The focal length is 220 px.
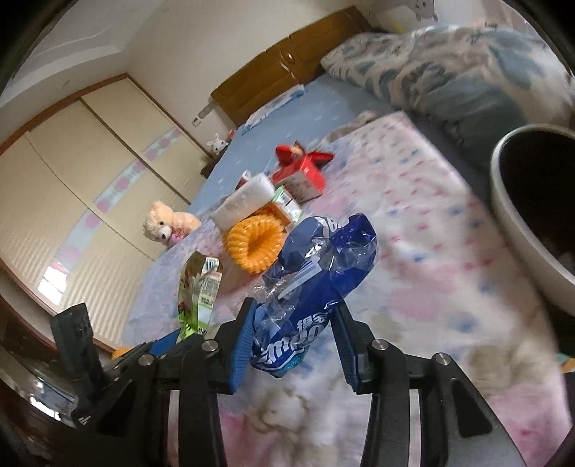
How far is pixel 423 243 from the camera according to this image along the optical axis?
6.03 inches

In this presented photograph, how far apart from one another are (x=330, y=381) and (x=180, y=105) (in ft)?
9.289

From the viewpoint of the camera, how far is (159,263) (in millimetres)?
626

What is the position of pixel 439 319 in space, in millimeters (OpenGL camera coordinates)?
(94, -47, -113)

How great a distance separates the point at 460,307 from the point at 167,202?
2154 millimetres

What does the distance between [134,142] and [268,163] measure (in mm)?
1777

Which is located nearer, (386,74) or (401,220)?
(401,220)

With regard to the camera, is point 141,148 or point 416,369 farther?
point 141,148

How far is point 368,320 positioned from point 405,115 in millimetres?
349

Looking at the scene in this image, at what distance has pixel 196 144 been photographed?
2329mm

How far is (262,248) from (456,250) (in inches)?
7.75

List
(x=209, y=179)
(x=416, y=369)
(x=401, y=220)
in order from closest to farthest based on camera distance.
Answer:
1. (x=416, y=369)
2. (x=401, y=220)
3. (x=209, y=179)

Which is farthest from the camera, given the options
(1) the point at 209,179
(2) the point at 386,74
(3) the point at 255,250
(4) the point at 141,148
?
(4) the point at 141,148

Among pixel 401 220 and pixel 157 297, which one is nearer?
pixel 401 220

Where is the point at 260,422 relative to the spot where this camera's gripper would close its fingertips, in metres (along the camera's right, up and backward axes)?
(-0.027, -0.108, -0.008)

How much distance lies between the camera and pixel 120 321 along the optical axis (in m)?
1.091

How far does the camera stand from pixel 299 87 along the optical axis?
162.7cm

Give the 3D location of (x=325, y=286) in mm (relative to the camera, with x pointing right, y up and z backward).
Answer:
(16, -20, -107)

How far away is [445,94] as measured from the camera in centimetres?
22.7

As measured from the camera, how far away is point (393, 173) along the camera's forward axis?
224 millimetres

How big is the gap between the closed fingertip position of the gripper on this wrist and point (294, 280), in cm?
2.5

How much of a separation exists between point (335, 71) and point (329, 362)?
5.263 feet

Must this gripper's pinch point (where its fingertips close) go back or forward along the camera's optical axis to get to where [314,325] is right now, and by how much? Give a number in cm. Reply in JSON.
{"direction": "back", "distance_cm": 1.9}

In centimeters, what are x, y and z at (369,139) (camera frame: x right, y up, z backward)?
(12.0, 16.7, -30.1)

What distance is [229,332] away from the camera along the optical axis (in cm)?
8.6

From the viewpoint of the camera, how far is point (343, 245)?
4.52 inches

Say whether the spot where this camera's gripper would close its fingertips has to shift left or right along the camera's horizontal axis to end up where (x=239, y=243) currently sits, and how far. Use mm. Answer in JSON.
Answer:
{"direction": "left", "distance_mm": 58}
